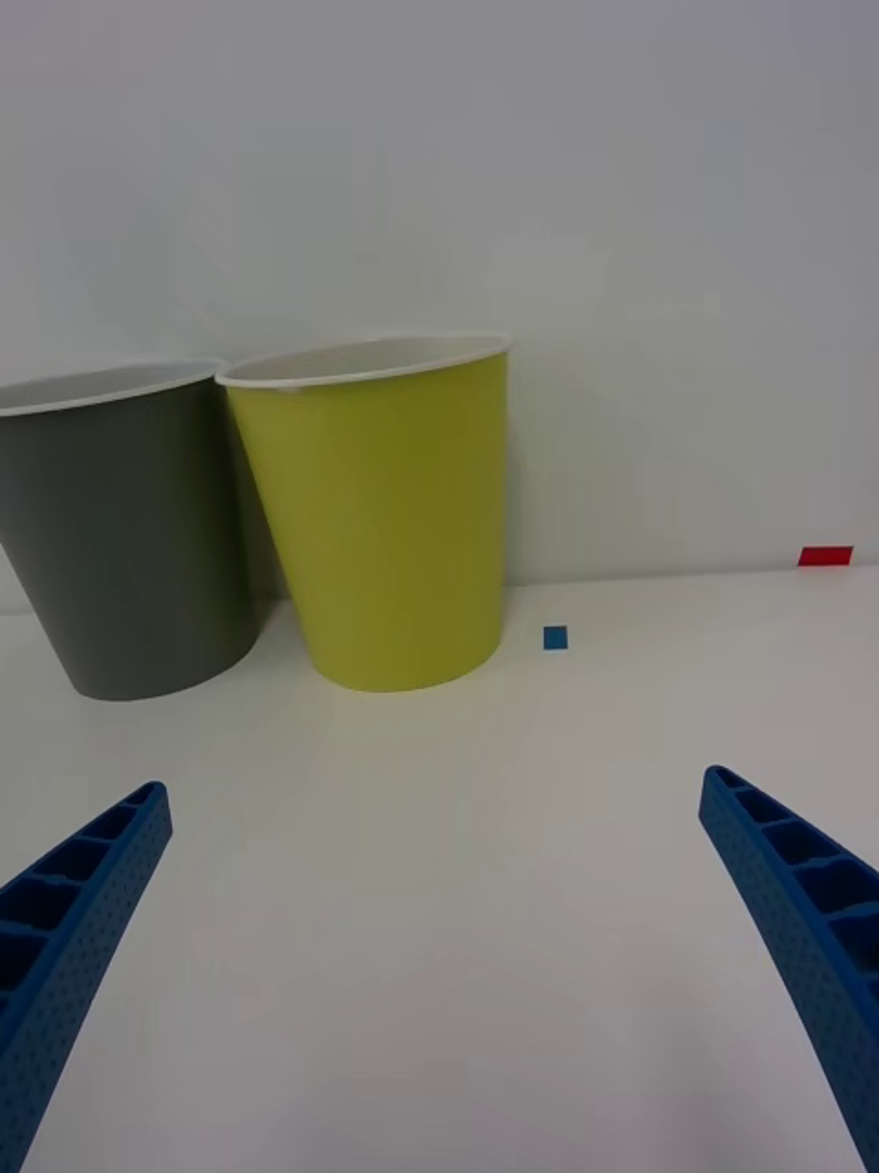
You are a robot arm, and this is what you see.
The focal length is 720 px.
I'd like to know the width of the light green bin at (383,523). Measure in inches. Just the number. 6.6
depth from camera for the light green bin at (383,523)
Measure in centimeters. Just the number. 46.2
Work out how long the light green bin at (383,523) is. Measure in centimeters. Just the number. 28.6
